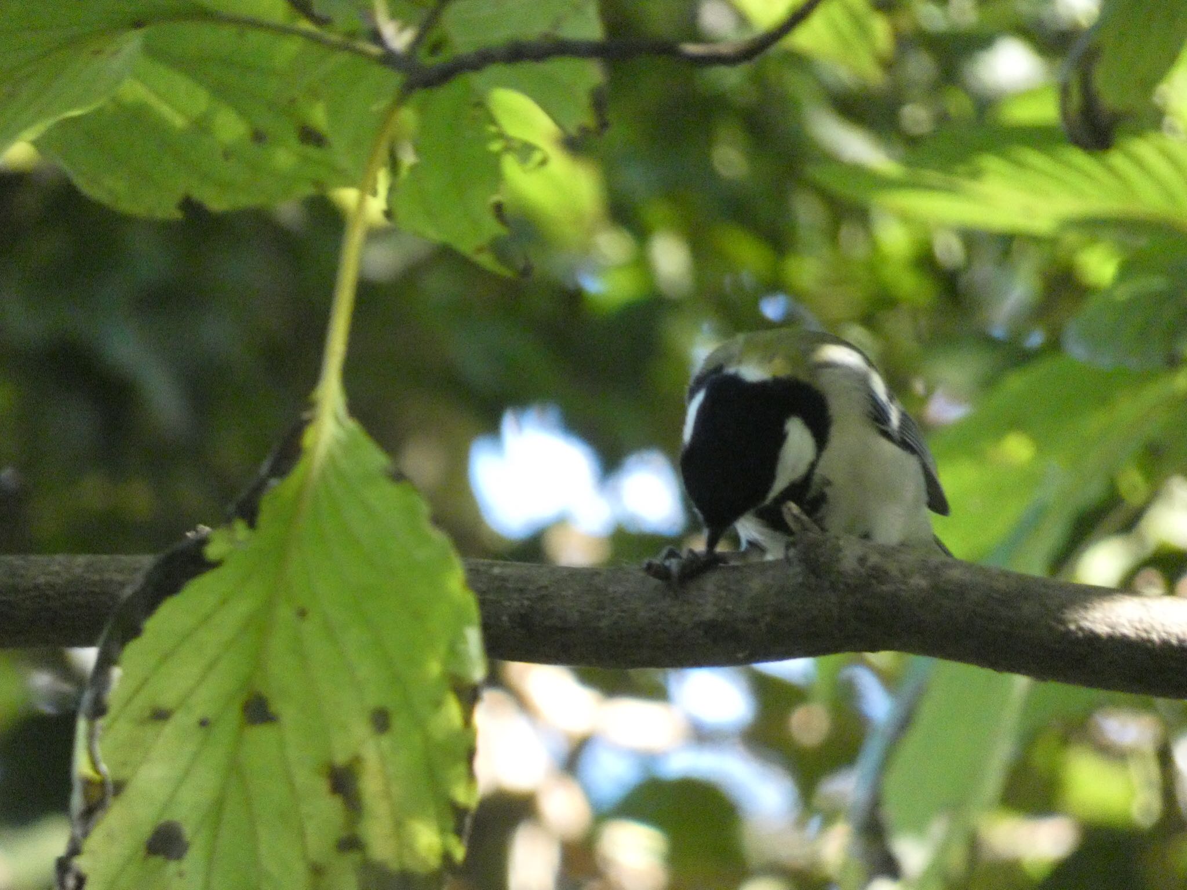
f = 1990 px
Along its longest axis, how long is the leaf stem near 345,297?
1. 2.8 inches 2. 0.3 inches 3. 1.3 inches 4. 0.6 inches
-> 1
